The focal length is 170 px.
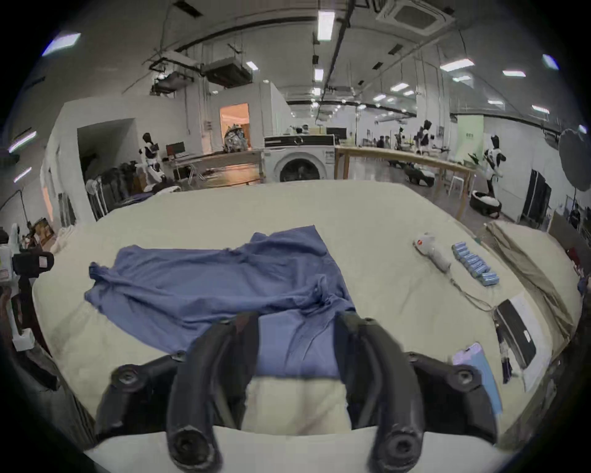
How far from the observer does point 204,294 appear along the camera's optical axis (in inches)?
11.28

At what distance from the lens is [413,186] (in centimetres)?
333.3

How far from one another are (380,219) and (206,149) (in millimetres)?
6589

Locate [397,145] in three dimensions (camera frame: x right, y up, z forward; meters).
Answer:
(3.782, 3.398, 5.227)

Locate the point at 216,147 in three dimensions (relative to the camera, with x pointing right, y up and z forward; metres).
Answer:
(-2.979, 3.344, 5.639)

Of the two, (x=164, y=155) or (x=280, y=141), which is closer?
(x=280, y=141)

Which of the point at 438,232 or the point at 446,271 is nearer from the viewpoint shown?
the point at 446,271

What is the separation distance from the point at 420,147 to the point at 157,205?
467.8 cm

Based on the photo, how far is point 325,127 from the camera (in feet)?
22.38

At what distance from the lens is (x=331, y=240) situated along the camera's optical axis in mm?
431

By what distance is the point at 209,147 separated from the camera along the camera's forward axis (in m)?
5.38

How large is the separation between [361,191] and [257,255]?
631mm

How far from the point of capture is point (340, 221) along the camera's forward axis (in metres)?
0.52

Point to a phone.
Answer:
(479,367)

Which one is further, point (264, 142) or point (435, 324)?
point (264, 142)

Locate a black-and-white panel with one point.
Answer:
(515,333)

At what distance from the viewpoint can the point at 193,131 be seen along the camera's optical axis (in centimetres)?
472.0

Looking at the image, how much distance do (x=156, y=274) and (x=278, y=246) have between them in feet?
1.00

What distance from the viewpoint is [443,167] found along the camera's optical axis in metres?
1.23
